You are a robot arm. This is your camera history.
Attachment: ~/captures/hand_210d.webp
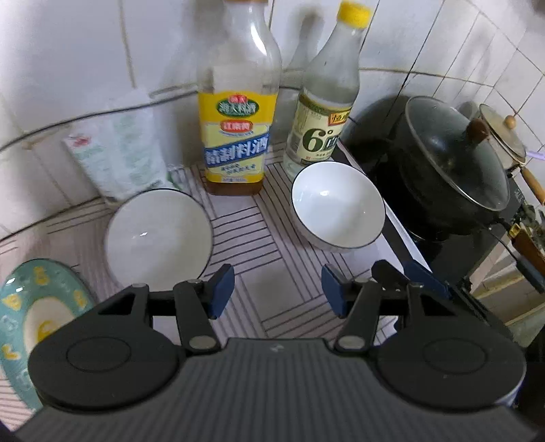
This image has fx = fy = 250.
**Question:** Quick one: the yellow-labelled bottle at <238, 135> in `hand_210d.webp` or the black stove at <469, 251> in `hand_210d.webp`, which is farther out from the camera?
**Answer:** The black stove

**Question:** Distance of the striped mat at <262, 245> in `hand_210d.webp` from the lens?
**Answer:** 12.3 inches

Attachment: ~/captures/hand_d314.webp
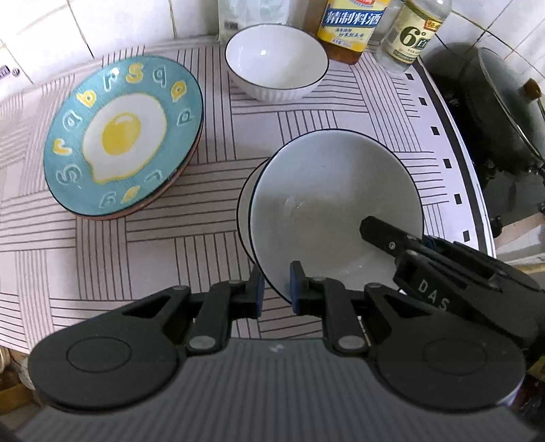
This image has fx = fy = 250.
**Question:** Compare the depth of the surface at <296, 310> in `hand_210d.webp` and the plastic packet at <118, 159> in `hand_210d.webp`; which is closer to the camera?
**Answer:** The plastic packet at <118, 159> in `hand_210d.webp`

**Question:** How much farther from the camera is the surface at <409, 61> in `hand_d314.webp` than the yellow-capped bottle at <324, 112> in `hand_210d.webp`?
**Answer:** 2.3 inches

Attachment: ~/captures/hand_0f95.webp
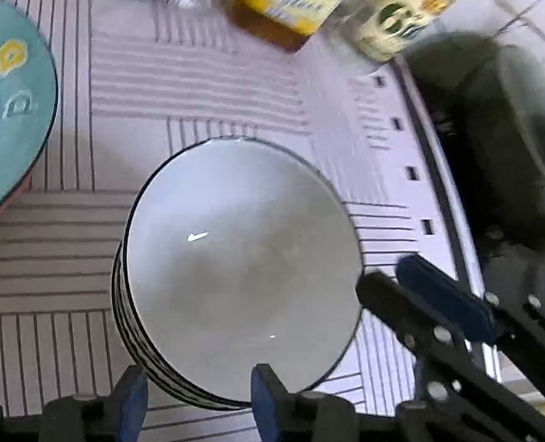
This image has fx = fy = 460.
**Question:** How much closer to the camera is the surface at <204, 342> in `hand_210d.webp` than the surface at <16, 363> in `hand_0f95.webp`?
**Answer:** 6.3 inches

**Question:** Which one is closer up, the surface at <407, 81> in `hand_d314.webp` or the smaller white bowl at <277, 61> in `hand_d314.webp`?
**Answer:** The smaller white bowl at <277, 61> in `hand_d314.webp`

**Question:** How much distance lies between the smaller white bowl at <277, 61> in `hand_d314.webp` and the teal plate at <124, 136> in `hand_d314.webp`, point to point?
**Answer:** 8.3 inches

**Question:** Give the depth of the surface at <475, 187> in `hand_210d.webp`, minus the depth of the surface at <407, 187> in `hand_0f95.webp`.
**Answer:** -6.7 inches

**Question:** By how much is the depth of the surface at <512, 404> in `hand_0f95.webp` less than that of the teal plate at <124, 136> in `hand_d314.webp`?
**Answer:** 4.5 inches

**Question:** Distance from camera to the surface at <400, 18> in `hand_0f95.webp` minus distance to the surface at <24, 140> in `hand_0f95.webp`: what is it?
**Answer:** 6.8 inches

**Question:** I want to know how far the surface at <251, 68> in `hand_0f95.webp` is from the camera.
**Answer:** 15.7 inches

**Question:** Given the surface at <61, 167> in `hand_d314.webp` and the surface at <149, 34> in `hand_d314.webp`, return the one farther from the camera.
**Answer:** The surface at <149, 34> in `hand_d314.webp`

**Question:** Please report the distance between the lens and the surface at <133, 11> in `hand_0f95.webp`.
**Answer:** 14.0 inches

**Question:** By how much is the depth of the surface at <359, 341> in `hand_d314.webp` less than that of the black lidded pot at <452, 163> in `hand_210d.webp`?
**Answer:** 9.2 inches

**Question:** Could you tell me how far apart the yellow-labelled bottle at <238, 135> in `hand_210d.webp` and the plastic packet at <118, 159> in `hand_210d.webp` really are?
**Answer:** 5.3 inches

